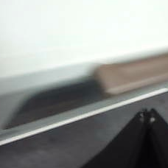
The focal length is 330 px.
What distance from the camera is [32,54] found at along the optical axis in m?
0.226

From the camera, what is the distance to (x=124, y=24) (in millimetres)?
273

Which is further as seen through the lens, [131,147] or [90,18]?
[90,18]

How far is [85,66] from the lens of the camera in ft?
0.819

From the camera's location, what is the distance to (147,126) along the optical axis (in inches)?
4.38

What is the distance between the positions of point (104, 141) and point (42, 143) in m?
0.082

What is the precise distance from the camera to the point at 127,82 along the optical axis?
0.259 m

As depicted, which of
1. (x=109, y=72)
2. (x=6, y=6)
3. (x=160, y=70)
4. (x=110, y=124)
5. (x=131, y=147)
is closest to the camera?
(x=131, y=147)

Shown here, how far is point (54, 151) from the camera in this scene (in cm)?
42.5

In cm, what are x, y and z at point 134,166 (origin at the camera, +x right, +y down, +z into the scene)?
(1.4, 2.2, 9.3)

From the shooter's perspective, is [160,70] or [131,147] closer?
[131,147]

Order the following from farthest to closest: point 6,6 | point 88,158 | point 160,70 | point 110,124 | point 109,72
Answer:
1. point 110,124
2. point 88,158
3. point 160,70
4. point 109,72
5. point 6,6

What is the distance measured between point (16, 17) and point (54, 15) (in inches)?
1.06

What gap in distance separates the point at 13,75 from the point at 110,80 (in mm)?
72

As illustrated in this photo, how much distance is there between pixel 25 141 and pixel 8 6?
21.8 centimetres

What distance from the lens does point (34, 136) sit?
0.424 meters

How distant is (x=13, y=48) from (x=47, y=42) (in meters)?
0.023

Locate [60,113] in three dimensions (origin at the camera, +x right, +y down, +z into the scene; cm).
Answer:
(-2.4, 3.0, 36.0)

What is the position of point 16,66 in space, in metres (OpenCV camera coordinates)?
(-0.041, -0.012, 0.219)

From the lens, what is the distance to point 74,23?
25.1cm

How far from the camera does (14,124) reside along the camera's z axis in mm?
327

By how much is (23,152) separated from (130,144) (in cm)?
32.6
